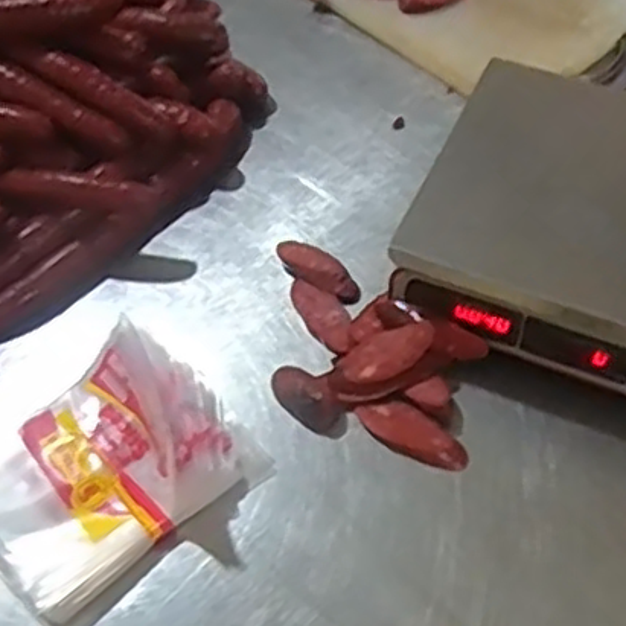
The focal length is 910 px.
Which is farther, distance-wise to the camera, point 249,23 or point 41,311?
point 249,23

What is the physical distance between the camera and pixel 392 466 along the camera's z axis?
76.0 centimetres

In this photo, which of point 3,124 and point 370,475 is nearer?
point 370,475

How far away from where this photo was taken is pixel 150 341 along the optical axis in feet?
2.561

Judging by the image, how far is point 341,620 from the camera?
68.4 centimetres

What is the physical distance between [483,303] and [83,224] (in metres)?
0.388

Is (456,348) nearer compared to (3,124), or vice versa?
(456,348)

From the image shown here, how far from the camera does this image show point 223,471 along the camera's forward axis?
738 millimetres

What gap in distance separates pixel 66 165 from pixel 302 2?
0.395 meters

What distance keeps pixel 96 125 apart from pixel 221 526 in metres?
0.410

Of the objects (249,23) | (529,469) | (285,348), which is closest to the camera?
(529,469)

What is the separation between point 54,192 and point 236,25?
371mm

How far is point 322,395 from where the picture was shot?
0.788m

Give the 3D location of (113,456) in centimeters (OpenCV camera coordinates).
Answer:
(-16.1, 11.7, 74.7)

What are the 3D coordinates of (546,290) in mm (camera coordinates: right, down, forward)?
(208, -21, 799)

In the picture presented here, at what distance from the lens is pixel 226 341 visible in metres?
0.837

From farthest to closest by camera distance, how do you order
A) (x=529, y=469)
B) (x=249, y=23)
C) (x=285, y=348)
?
1. (x=249, y=23)
2. (x=285, y=348)
3. (x=529, y=469)

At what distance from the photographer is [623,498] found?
0.719 metres

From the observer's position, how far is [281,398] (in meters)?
0.796

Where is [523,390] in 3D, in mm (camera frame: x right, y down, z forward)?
(185, 68, 785)

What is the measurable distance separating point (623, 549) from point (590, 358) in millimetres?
159

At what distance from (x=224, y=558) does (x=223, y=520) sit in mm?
31

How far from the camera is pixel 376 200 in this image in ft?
3.089
